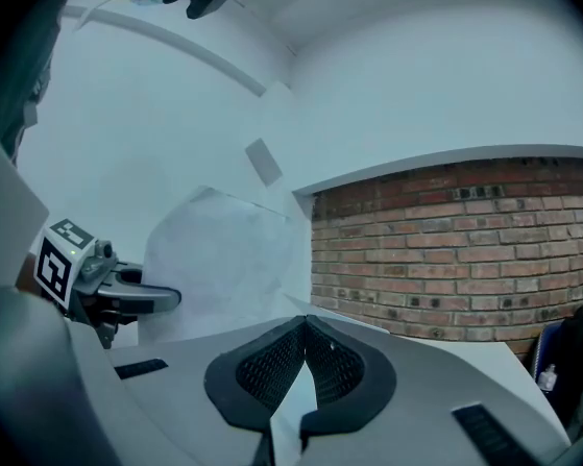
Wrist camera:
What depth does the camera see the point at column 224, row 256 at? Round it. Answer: 21 cm
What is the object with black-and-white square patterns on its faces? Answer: It is a white block with printed fiducial markers, attached to a dark gripper device.
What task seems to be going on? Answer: The other gripper on the left seems to be handling a large, pale, sheet-like item, though the exact goal isn't clear.
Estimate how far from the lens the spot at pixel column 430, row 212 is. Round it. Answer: 48 cm
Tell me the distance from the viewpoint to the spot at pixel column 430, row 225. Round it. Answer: 47 cm
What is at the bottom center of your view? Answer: It is a pair of dark, textured gripper fingers.
